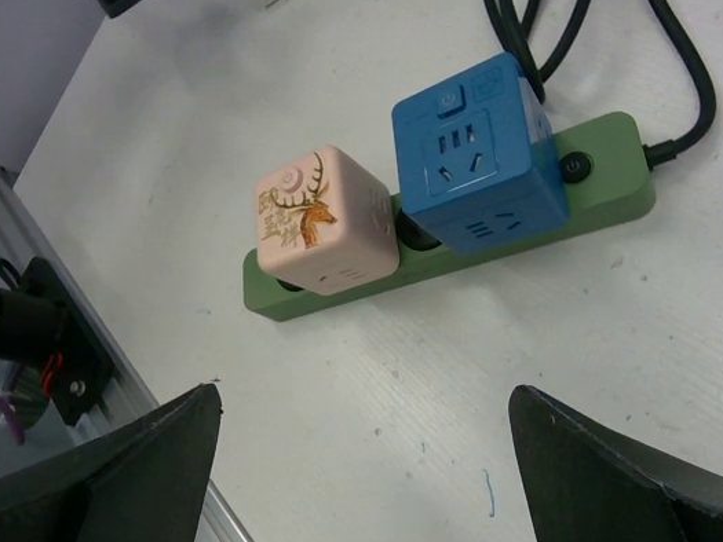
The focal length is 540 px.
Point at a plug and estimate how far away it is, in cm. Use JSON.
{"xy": [325, 222], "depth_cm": 25.9}
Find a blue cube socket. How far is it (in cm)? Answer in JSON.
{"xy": [478, 163], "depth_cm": 22.2}
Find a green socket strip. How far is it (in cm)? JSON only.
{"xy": [616, 194], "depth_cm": 25.0}
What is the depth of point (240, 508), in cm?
36.8
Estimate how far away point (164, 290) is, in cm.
45.6
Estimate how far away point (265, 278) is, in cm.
35.7
